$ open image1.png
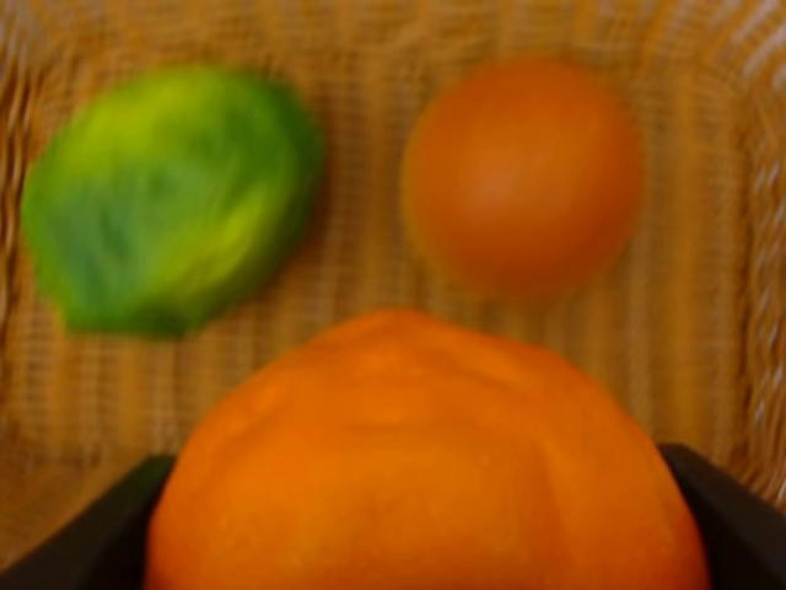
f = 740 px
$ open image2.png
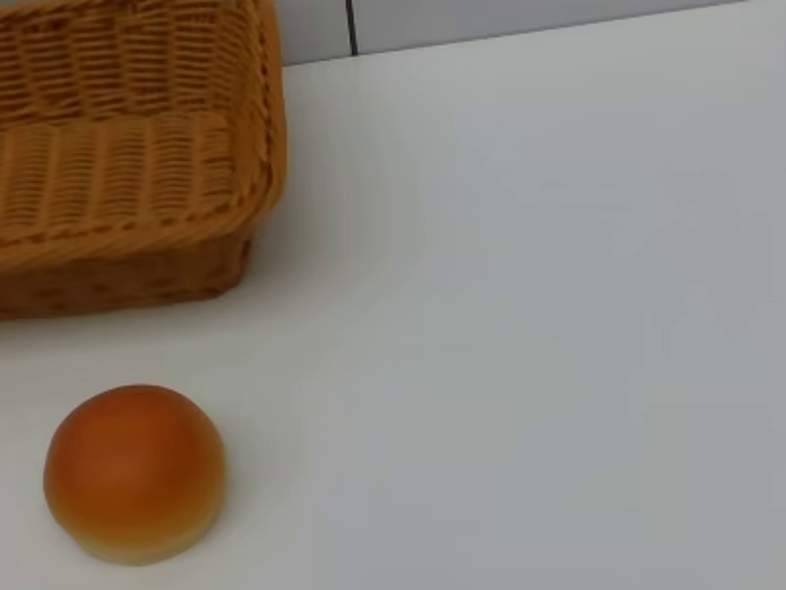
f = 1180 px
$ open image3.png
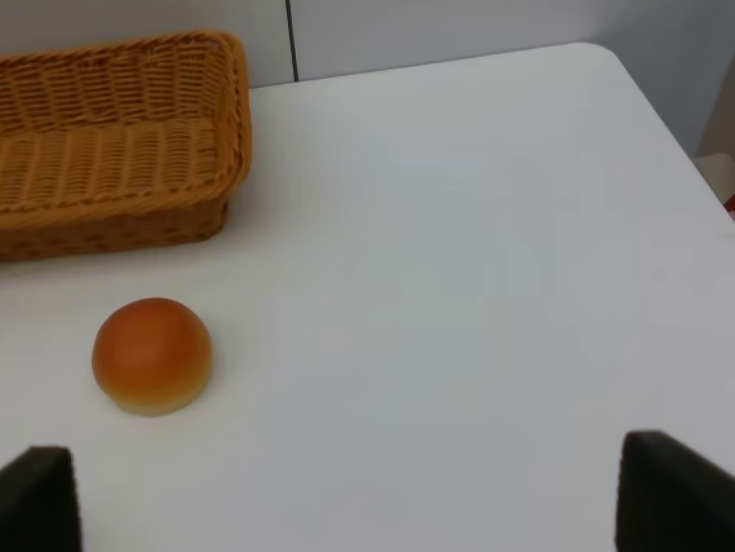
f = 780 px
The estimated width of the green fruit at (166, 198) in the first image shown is 8.2 centimeters.
